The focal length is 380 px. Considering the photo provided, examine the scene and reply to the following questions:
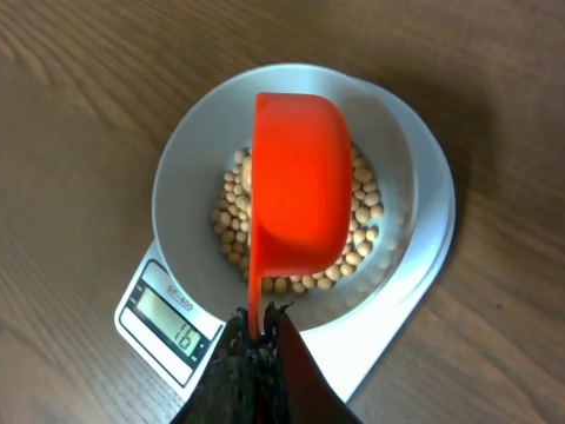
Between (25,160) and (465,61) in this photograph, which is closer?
(465,61)

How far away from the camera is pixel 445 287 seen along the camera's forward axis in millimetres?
220

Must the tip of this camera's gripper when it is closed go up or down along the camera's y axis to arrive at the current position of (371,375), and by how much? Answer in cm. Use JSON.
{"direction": "down", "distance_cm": 5.9}

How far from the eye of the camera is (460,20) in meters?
0.238

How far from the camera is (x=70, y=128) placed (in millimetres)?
315

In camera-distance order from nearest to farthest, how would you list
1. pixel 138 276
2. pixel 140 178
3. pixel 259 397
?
pixel 259 397, pixel 138 276, pixel 140 178

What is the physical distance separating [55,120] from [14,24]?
13.1cm

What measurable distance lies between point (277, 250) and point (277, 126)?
34mm

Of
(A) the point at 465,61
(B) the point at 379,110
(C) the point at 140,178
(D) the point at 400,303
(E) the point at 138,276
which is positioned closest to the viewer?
(B) the point at 379,110

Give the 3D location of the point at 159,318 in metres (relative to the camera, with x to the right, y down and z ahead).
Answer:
(-0.081, 0.071, 0.246)

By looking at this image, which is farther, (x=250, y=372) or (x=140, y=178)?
(x=140, y=178)

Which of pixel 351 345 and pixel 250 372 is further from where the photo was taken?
pixel 351 345

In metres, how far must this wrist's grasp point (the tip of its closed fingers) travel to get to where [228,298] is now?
0.091

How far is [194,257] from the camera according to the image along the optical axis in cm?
19.1

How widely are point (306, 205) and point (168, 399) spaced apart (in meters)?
0.220

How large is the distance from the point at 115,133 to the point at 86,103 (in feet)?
0.153

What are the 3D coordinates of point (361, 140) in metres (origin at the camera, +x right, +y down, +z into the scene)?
(0.038, -0.035, 0.189)

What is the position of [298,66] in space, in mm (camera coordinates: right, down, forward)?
(7, -65, 170)

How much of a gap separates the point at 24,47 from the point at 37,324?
263 millimetres

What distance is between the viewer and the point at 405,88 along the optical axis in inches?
9.51

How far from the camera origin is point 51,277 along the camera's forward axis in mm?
299

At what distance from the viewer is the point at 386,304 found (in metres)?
0.193

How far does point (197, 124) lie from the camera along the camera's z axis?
18.8cm

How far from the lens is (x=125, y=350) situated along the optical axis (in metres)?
0.271

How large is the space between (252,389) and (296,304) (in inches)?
4.95

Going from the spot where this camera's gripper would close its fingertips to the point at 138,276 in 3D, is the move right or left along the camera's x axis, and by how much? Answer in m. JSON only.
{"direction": "left", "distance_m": 0.090}

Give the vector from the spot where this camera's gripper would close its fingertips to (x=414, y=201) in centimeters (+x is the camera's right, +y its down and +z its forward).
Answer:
(5.8, -3.8, 5.3)
